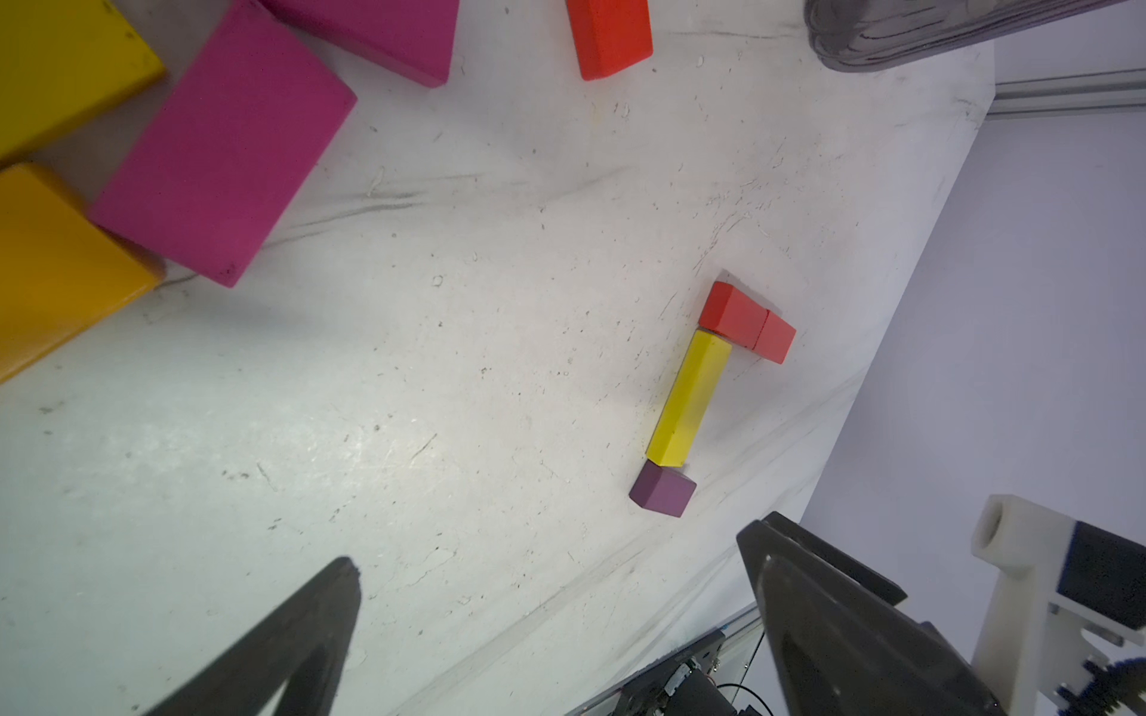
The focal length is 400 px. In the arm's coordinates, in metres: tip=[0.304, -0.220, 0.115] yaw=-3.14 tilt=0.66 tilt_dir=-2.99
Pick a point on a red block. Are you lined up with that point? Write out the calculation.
Red block: pixel (610, 23)
Going straight down, the gripper lands at: (422, 410)
Gap right in the picture: about 0.080 m
Gap up in the picture: about 0.133 m
Picture right, in the arm's axes = (cos(yaw), sin(yaw)) = (cos(-3.14), sin(-3.14)) = (-1.000, -0.002)
Picture up, in the arm's axes = (-sin(yaw), cos(yaw)) = (0.002, -1.000)
Move = gap right * picture right + gap up * picture up = 0.080 * (-1.000, -0.002) + 0.133 * (0.002, -1.000) = (-0.080, -0.133) m
Goal = tip + move = (0.304, -0.220) + (-0.080, -0.133) = (0.224, -0.353) m
Distance to move = sqrt((-0.080)^2 + (-0.133)^2) = 0.155 m
Lined up (within 0.02 m)? 0.155 >= 0.02, so no
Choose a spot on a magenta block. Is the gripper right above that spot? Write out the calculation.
Magenta block: pixel (205, 185)
Going straight down, the gripper lands at: (422, 410)
Gap right in the picture: about -0.048 m
Gap up in the picture: about 0.081 m
Picture right, in the arm's axes = (cos(yaw), sin(yaw)) = (cos(-3.14), sin(-3.14)) = (-1.000, -0.002)
Picture up, in the arm's axes = (-sin(yaw), cos(yaw)) = (0.002, -1.000)
Move = gap right * picture right + gap up * picture up = -0.048 * (-1.000, -0.002) + 0.081 * (0.002, -1.000) = (0.048, -0.081) m
Goal = tip + move = (0.304, -0.220) + (0.048, -0.081) = (0.352, -0.301) m
Distance to move = sqrt(0.048^2 + (-0.081)^2) = 0.094 m
Lined up (within 0.02 m)? 0.094 >= 0.02, so no
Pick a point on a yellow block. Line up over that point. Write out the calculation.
Yellow block: pixel (706, 359)
Going straight down, the gripper lands at: (422, 410)
Gap right in the picture: about 0.180 m
Gap up in the picture: about -0.019 m (as if seen from straight overhead; perspective puts the point's pixel above the landing spot)
Picture right, in the arm's axes = (cos(yaw), sin(yaw)) = (cos(-3.14), sin(-3.14)) = (-1.000, -0.002)
Picture up, in the arm's axes = (-sin(yaw), cos(yaw)) = (0.002, -1.000)
Move = gap right * picture right + gap up * picture up = 0.180 * (-1.000, -0.002) + (-0.019) * (0.002, -1.000) = (-0.180, 0.019) m
Goal = tip + move = (0.304, -0.220) + (-0.180, 0.019) = (0.124, -0.201) m
Distance to move = sqrt((-0.180)^2 + 0.019^2) = 0.181 m
Already lined up (within 0.02 m)? 0.181 >= 0.02, so no
